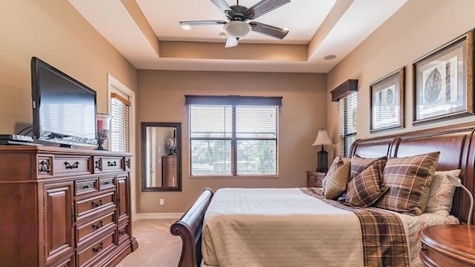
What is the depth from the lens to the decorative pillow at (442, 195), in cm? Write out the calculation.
Edges: (447, 170), (437, 214)
Real size across the line of sight ~ 34.2 cm
Size in the image = sqrt((447 - 437)**2 + (214 - 170)**2) = 45 px
Focal length ~ 240 px
Depth = focal length * real size / size in the image = 240 * 34.2 / 45 = 182.4 cm
